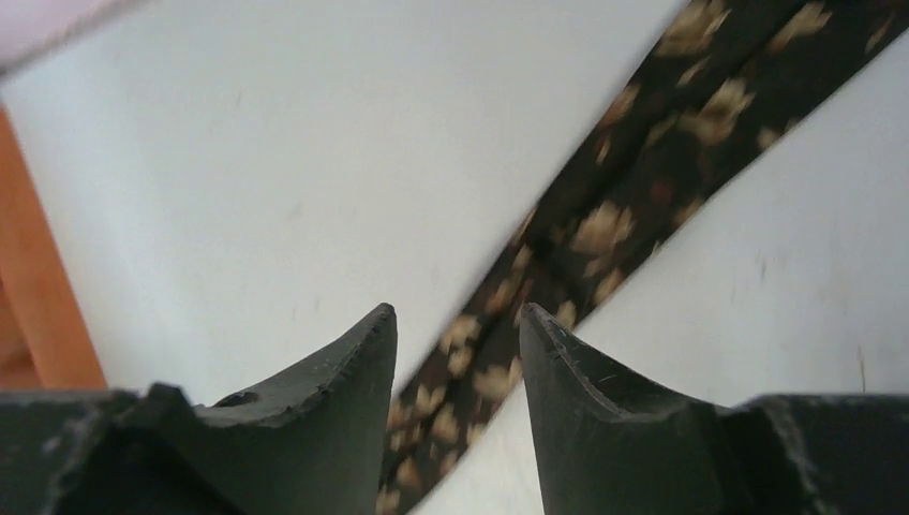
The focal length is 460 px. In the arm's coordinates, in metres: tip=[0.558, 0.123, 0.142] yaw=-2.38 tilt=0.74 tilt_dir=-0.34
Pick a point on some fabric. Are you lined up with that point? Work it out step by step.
Fabric: at (749, 59)
Where the gripper would land if lowered vertically: (548, 237)
Gap right in the picture ~ 0.093 m
Gap up in the picture ~ 0.092 m
Picture right, in the arm's axes = (cos(yaw), sin(yaw)) = (cos(-2.38), sin(-2.38)) = (-0.724, -0.690)
Picture up, in the arm's axes = (-sin(yaw), cos(yaw)) = (0.690, -0.724)
Move = gap right * picture right + gap up * picture up = 0.093 * (-0.724, -0.690) + 0.092 * (0.690, -0.724) = (-0.004, -0.131) m
New position = tip + move = (0.558, 0.123) + (-0.004, -0.131) = (0.554, -0.008) m
Distance to move = sqrt((-0.004)**2 + (-0.131)**2) = 0.131 m
Lined up (within 0.02 m)? 0.131 >= 0.02, so no
